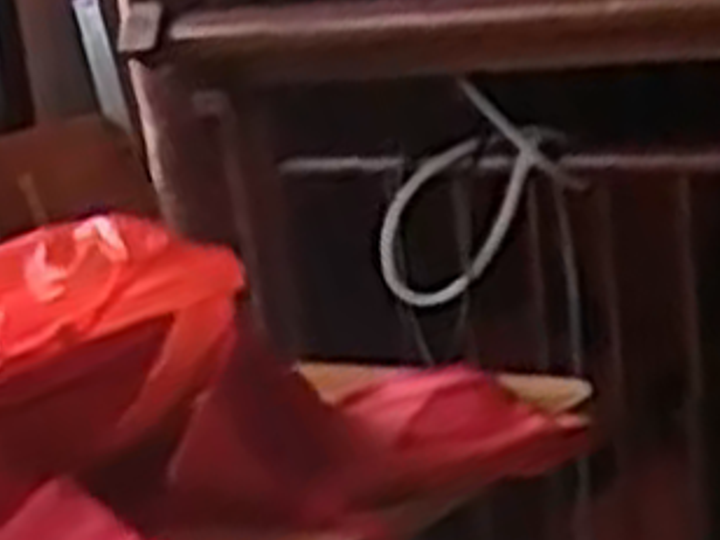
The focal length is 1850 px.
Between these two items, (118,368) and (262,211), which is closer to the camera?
(118,368)

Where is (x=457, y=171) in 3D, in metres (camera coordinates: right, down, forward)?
(0.079, -0.079, 1.506)

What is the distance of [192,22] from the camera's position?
1.490 meters

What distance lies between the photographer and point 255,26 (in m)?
1.454

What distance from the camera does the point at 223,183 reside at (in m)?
1.651

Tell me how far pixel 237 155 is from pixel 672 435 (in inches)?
17.63

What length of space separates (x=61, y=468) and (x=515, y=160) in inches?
23.39

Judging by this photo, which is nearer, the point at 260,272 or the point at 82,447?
the point at 82,447

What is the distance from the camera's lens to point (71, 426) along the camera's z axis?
3.273 ft

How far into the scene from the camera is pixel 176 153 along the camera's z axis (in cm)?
165.9

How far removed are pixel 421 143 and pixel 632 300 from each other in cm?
21.6

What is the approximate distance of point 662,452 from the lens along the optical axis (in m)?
1.607

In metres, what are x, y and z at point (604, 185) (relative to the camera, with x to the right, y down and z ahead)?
(0.191, -0.065, 1.453)

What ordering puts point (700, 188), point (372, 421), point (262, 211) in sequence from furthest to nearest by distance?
point (262, 211)
point (700, 188)
point (372, 421)

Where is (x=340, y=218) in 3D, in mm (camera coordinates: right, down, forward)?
(-17, -43, 1564)

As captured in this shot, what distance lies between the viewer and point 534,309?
1.499m

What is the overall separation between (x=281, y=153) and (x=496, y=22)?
11.52 inches

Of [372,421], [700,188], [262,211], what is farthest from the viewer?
[262,211]

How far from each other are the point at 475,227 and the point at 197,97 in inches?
10.43

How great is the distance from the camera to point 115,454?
1.010m

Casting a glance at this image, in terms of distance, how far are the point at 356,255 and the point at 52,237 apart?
1.736 ft

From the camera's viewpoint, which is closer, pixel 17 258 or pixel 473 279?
pixel 17 258

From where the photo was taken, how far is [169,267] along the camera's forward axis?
0.981 m
